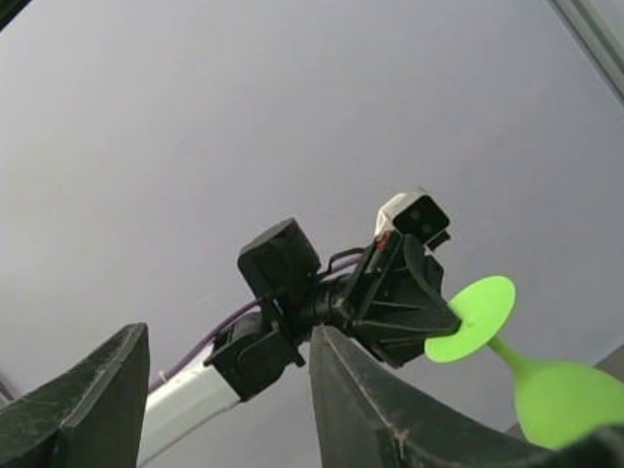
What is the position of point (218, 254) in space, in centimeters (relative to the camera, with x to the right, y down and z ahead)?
(-14.3, 3.1, 88.6)

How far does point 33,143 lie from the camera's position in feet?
2.726

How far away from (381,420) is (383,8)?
84.9cm

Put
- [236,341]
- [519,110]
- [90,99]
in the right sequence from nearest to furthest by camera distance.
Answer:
[236,341] → [90,99] → [519,110]

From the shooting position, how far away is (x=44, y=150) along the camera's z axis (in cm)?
83.4

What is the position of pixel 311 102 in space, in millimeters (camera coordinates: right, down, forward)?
(-3, -188, 866)

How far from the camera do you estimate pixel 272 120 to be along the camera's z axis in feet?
2.835

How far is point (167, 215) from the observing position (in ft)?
2.848

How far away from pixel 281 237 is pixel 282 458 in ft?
1.785

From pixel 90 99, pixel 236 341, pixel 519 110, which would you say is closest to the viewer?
pixel 236 341

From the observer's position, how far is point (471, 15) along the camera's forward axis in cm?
87.0

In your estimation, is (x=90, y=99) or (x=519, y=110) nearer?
(x=90, y=99)

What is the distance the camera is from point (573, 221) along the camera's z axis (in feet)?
3.061

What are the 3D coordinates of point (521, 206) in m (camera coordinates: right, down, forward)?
(0.307, -0.040, 0.922)

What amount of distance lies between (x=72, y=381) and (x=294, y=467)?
929 mm

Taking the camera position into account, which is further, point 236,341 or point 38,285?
point 38,285

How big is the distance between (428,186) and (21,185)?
60.5 centimetres

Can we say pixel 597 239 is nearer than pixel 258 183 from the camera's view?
No

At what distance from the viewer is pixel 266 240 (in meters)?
0.543

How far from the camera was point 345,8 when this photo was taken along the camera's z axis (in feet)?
2.792

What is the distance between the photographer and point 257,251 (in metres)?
0.545

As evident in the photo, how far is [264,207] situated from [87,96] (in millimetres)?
304

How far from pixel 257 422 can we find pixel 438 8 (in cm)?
67.5
